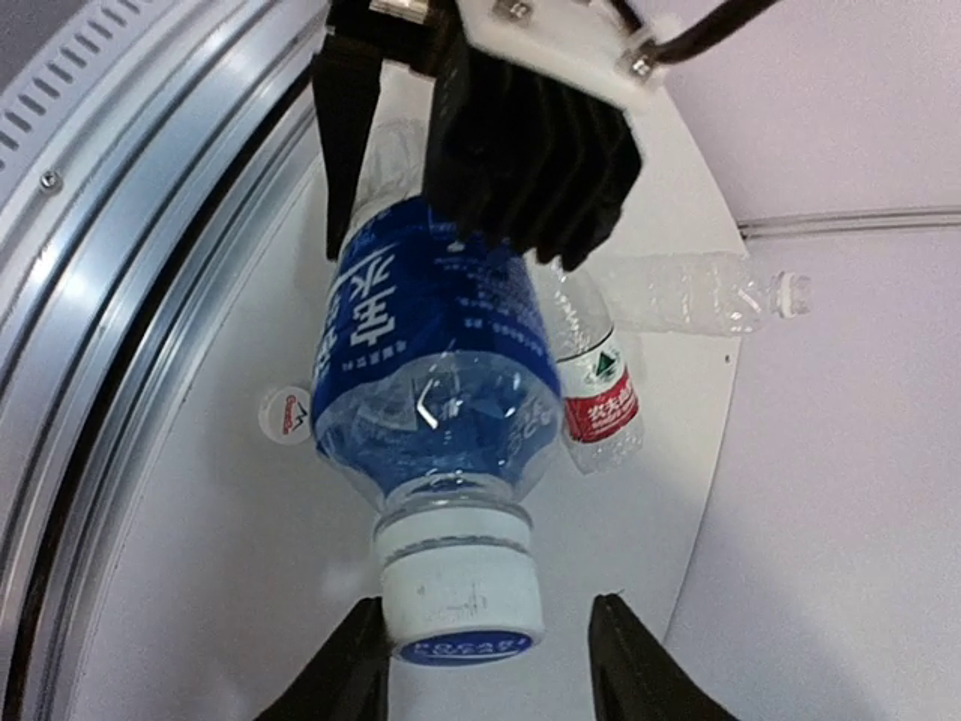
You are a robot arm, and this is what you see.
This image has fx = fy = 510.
1. Is the gap between the fingertips and the blue label @ (x=478, y=646) smaller than 1 inch?
A. Yes B. No
A. Yes
2. How much left-right adjustment before the fingers are lined up with the white cap @ (x=461, y=597)? Use inches.
left 0.2 inches
